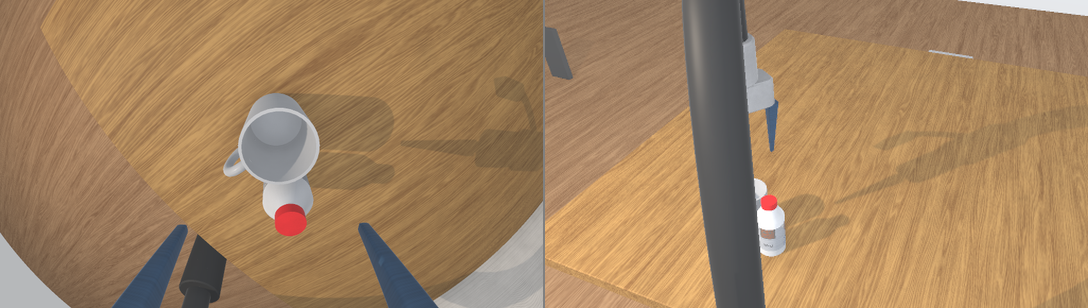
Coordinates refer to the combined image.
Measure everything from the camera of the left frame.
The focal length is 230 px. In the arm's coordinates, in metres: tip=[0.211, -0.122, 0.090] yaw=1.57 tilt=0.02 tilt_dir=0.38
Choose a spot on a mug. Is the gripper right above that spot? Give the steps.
Mug: pixel (275, 141)
Going straight down, the gripper lands at: (271, 134)
Gap right in the image ≈ 0.006 m
Gap up in the image ≈ -0.011 m
Image right, in the arm's axes = (cos(yaw), sin(yaw)) = (cos(1.57), sin(1.57)) = (0.001, 1.000)
Image up, in the arm's axes = (-sin(yaw), cos(yaw)) = (-1.000, 0.001)
Move = gap right · image right + gap up · image up = 0.006 · (0.001, 1.000) + (-0.011) · (-1.000, 0.001) = (0.011, 0.006) m
Goal = tip + move = (0.211, -0.122) + (0.011, 0.006) = (0.222, -0.116) m
Length of the move = √(0.011² + 0.006²) = 0.013 m
Lined up (within 0.02 m)? 0.013 < 0.02, so yes
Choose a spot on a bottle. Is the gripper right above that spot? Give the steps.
Bottle: pixel (288, 205)
Going straight down, the gripper lands at: (271, 134)
Gap right in the image ≈ 0.015 m
Gap up in the image ≈ -0.036 m
Image right, in the arm's axes = (cos(yaw), sin(yaw)) = (cos(1.57), sin(1.57)) = (0.001, 1.000)
Image up, in the arm's axes = (-sin(yaw), cos(yaw)) = (-1.000, 0.001)
Move = gap right · image right + gap up · image up = 0.015 · (0.001, 1.000) + (-0.036) · (-1.000, 0.001) = (0.036, 0.015) m
Goal = tip + move = (0.211, -0.122) + (0.036, 0.015) = (0.247, -0.107) m
Length of the move = √(0.036² + 0.015²) = 0.039 m
Lined up (within 0.02 m)? 0.039 ≥ 0.02, so no
